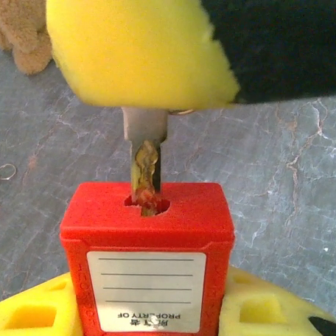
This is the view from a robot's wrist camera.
From where the fingers are now, what move reaches the padlock at pixel (147, 258)? Give all three directions. Reply in plain English.
0 centimeters to the left, 3 centimeters up and 2 centimeters back to reach the padlock at pixel (147, 258).

Q: fingertip offset to the key at pixel (147, 158) in gripper frame? Tell me briefly.
0 centimeters to the left, 5 centimeters up and 1 centimeter back.

